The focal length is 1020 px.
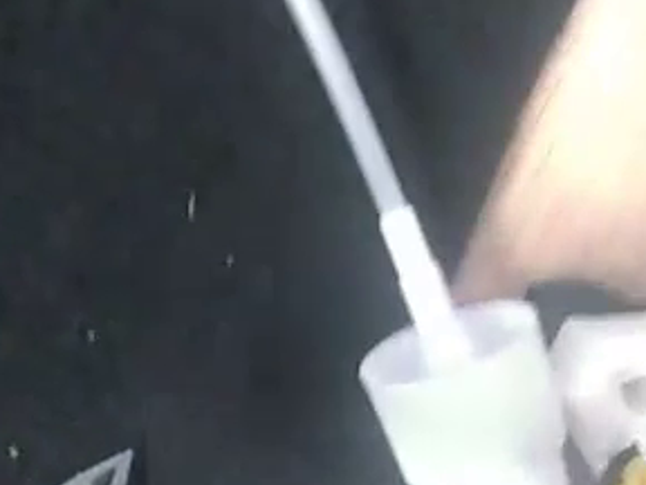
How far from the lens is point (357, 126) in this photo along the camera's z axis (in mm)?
136

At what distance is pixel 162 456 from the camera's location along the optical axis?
0.14 m

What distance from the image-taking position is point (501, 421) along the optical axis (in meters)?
0.13

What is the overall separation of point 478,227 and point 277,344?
0.111ft

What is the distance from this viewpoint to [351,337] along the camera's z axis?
0.481 ft

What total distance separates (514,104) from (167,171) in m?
0.05

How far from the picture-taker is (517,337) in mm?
131

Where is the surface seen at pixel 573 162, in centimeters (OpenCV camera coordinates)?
(3.6, -1.1, 15.1)

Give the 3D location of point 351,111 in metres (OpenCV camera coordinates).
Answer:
(0.004, -0.017, 0.136)

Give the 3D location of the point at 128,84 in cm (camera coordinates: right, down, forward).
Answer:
(-2.7, -2.2, 14.2)

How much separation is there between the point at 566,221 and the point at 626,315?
0.02 metres

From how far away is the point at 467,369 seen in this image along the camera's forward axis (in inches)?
5.05

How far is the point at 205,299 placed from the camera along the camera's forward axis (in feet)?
0.47

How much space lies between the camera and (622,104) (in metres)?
0.15

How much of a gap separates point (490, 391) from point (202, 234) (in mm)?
46

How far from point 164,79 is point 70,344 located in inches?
1.55

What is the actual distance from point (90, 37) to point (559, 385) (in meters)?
0.08

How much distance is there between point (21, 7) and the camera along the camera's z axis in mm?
141
